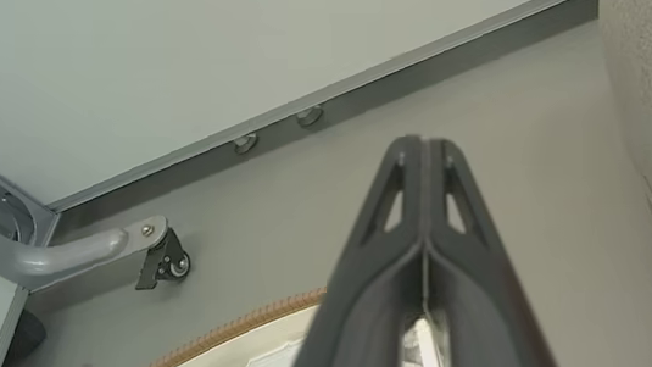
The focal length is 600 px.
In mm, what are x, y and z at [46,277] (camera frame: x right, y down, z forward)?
(-336, 111, 793)

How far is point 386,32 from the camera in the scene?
0.678 meters

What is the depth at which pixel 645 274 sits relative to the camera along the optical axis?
1.600 ft

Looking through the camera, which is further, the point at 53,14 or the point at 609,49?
the point at 53,14

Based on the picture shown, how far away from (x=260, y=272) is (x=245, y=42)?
26.7 cm

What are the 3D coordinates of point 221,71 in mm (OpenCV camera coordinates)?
(-123, -134, 724)

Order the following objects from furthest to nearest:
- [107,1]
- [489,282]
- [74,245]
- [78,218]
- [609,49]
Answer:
[78,218], [74,245], [107,1], [609,49], [489,282]

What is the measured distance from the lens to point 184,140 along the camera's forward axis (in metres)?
0.811

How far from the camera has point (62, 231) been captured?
3.173ft

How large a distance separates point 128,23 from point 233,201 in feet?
0.890

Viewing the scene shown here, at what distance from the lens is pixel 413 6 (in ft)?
2.136

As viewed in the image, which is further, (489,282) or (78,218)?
(78,218)

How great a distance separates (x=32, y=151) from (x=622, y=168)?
0.716 metres

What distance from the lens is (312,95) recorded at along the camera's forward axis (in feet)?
2.465

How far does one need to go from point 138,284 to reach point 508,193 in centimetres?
44.3

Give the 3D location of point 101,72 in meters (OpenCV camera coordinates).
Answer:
(-0.260, -0.131, 0.725)

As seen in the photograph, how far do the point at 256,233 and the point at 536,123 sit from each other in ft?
1.201

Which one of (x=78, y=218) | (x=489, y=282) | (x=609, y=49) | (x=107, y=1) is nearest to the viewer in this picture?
(x=489, y=282)

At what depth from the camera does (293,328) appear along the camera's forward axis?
495 millimetres

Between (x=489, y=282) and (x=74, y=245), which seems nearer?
(x=489, y=282)

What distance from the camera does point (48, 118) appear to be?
0.779m

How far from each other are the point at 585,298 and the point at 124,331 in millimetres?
554

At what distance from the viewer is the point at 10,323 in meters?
0.784
